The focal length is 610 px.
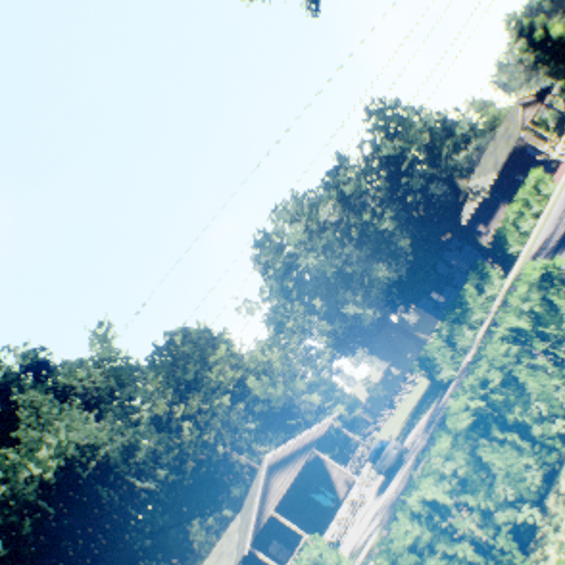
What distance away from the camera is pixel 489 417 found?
34.3 ft

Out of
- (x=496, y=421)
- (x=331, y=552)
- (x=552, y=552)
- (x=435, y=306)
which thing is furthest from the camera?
(x=435, y=306)

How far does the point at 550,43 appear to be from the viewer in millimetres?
62344

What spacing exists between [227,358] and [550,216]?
40046mm

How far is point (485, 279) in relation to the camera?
37.2 metres

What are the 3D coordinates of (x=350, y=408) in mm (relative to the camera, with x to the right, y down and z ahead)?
(7740, 14413, 67848)

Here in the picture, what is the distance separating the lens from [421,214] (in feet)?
142

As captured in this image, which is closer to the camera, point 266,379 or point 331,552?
point 331,552

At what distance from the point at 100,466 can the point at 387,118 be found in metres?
35.2

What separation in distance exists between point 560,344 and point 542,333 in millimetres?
401

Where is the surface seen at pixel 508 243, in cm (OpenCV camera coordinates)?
(1492, -242, 4028)

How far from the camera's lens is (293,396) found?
66.3 m

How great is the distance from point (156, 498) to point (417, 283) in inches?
1167

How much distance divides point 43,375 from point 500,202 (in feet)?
162

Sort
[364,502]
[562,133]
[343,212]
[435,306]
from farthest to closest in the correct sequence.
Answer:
[562,133] > [435,306] > [343,212] > [364,502]

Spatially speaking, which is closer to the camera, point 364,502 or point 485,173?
point 364,502

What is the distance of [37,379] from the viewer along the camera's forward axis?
205 ft

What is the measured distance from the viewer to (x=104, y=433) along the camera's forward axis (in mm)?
50956

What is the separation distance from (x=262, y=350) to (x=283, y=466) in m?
27.8

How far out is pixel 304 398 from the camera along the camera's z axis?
65806mm

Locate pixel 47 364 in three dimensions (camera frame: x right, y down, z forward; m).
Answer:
(-24.15, 8.73, 64.02)

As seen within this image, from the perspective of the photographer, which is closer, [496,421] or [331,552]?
[496,421]

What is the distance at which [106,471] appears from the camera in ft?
167
